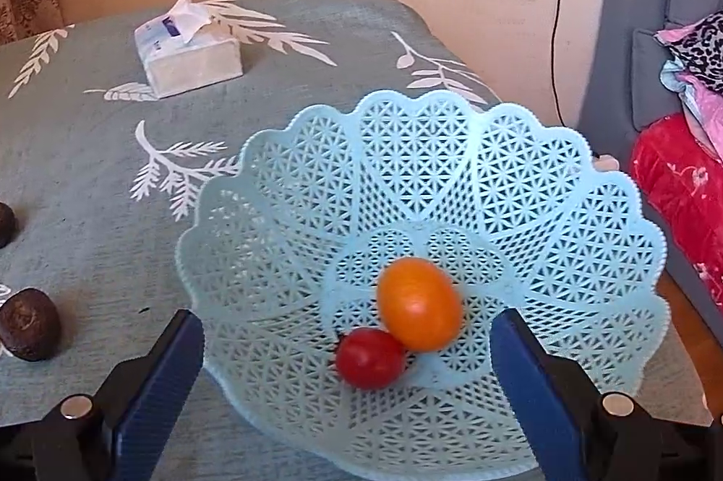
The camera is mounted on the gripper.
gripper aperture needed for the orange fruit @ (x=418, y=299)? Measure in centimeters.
3.3 centimetres
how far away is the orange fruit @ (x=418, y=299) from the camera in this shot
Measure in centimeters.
17.8 centimetres
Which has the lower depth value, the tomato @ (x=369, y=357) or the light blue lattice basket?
the tomato
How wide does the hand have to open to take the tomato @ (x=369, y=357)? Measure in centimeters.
2.8 centimetres
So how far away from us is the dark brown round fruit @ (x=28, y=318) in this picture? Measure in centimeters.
18.3 centimetres
